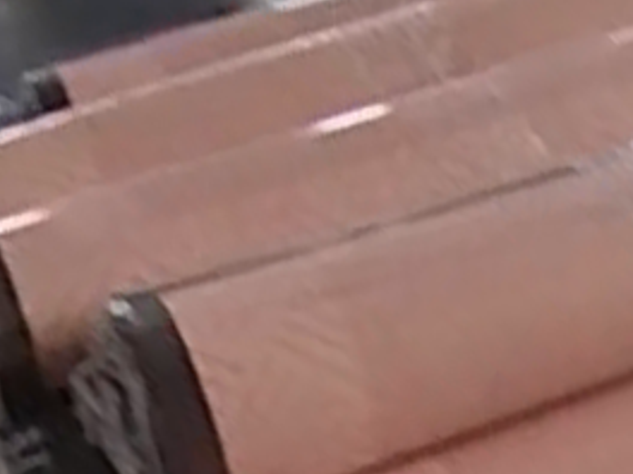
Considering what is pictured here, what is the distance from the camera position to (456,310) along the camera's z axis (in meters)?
0.725

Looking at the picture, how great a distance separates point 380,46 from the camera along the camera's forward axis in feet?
2.935

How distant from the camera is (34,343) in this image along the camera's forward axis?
0.752m

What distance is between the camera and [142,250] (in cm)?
77.3

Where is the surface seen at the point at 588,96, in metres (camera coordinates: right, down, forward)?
(0.129, -0.067, 0.849)

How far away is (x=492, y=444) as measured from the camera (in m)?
0.733

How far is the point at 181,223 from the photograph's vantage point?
0.779 meters

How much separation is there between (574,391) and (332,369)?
0.104m

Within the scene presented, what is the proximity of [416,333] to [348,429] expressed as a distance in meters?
0.046

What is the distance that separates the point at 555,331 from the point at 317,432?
10.6cm

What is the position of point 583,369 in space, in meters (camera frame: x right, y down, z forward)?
(0.110, 0.055, 0.741)

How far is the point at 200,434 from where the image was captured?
2.285ft

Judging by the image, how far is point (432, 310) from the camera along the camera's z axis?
725 mm

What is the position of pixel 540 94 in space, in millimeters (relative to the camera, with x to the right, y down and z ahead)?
(106, -68, 849)

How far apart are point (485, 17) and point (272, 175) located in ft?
0.572

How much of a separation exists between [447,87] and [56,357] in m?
0.226

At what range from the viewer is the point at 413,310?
724 mm

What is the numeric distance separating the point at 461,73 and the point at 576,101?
61 millimetres
